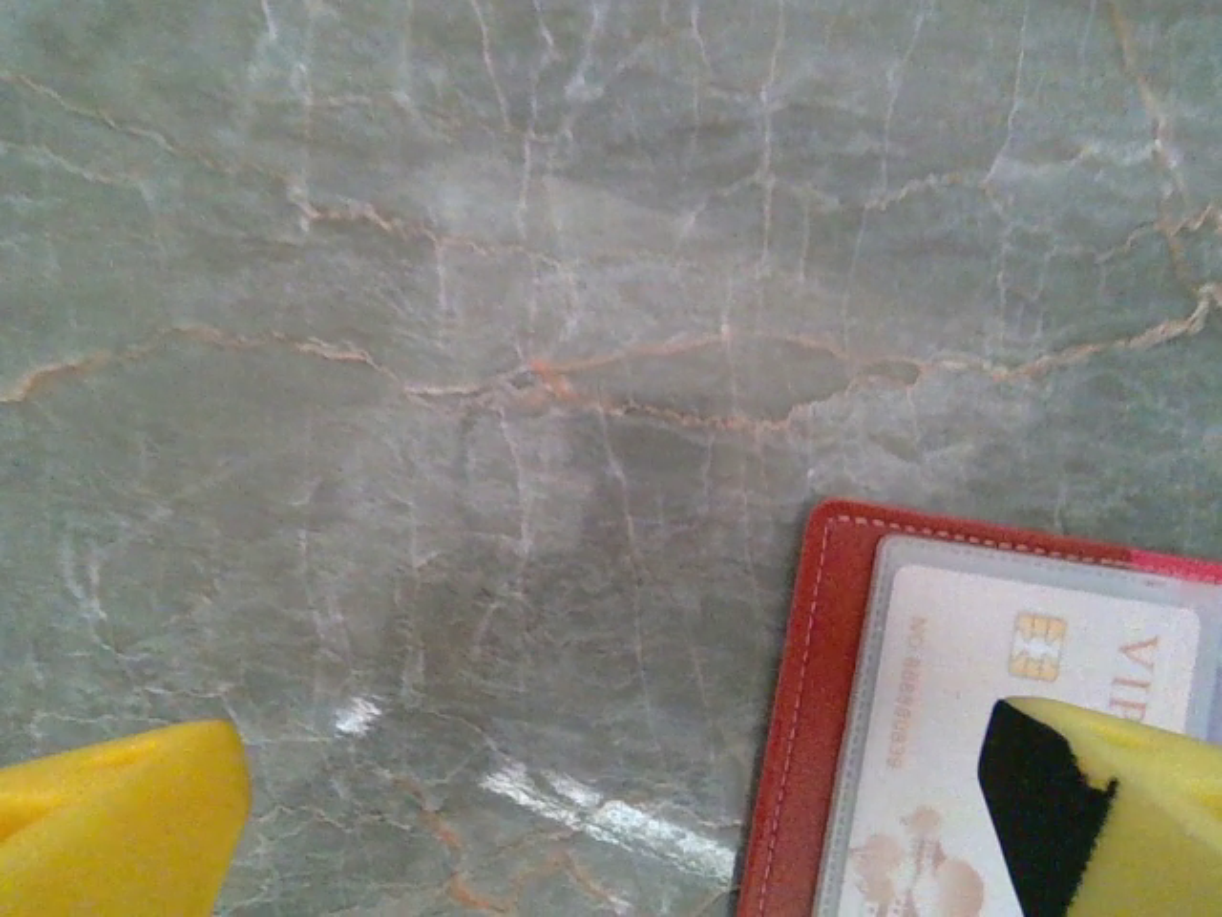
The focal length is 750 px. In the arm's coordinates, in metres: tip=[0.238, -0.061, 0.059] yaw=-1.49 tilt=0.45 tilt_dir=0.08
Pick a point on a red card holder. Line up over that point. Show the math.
Red card holder: at (846, 530)
Where the gripper would land: (614, 642)
Offset right in the image ≈ 0.042 m
Offset up in the image ≈ 0.022 m
Image right, in the arm's axes = (cos(yaw), sin(yaw)) = (cos(-1.49), sin(-1.49)) = (0.081, -0.997)
Image up, in the arm's axes = (-sin(yaw), cos(yaw)) = (0.997, 0.081)
Move = offset right · image right + offset up · image up = 0.042 · (0.081, -0.997) + 0.022 · (0.997, 0.081) = (0.025, -0.040) m
Target = tip + move = (0.238, -0.061) + (0.025, -0.040) = (0.263, -0.101) m
Length of the move = √(0.025² + (-0.040)²) = 0.047 m
Already lined up (within 0.02 m)? 0.047 ≥ 0.02, so no
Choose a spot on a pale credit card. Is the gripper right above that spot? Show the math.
Pale credit card: at (969, 640)
Where the gripper would land: (614, 642)
Offset right in the image ≈ 0.062 m
Offset up in the image ≈ 0.003 m
Image right, in the arm's axes = (cos(yaw), sin(yaw)) = (cos(-1.49), sin(-1.49)) = (0.081, -0.997)
Image up, in the arm's axes = (-sin(yaw), cos(yaw)) = (0.997, 0.081)
Move = offset right · image right + offset up · image up = 0.062 · (0.081, -0.997) + 0.003 · (0.997, 0.081) = (0.008, -0.062) m
Target = tip + move = (0.238, -0.061) + (0.008, -0.062) = (0.246, -0.123) m
Length of the move = √(0.008² + (-0.062)²) = 0.063 m
Lined up (within 0.02 m)? 0.063 ≥ 0.02, so no
